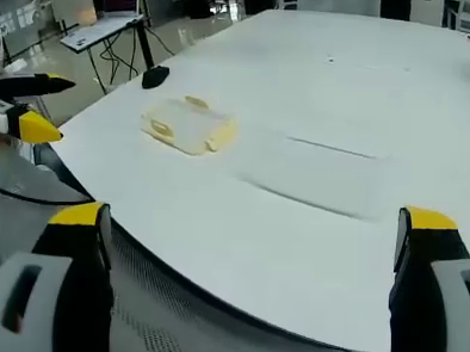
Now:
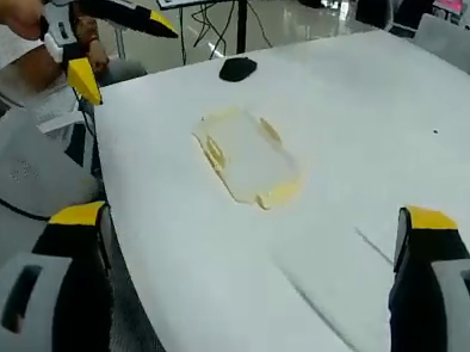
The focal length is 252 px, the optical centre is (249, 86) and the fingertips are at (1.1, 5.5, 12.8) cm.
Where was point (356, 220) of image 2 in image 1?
[287, 131]
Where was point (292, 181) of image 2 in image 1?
[225, 124]
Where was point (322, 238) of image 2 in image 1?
[266, 150]
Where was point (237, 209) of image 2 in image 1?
[193, 159]
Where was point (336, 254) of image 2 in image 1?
[282, 156]
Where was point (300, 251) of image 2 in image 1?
[252, 165]
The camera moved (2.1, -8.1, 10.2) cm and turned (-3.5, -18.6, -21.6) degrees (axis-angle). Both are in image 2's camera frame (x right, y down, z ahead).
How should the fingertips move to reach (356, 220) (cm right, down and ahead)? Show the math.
Same point in image 1: (287, 131)
Lens distortion: too large to triangulate
Estimated depth: about 27.5 cm
Right of the camera: about 13.9 cm
Down from the camera: about 17.6 cm
From the fingertips = (right, down, depth) - fingertips = (13.9, 17.6, 27.5) - (1.1, 5.5, 12.8) = (12.8, 12.1, 14.7) cm
Between the fingers? no
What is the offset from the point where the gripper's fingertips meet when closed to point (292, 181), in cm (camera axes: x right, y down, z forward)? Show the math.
Same point in image 1: (225, 124)
Lens distortion: too large to triangulate
Estimated depth: about 33.5 cm
Right of the camera: about 6.1 cm
Down from the camera: about 13.5 cm
From the fingertips = (right, down, depth) - fingertips = (6.1, 13.5, 33.5) - (1.1, 5.5, 12.8) = (5.0, 8.0, 20.7) cm
Between the fingers? no
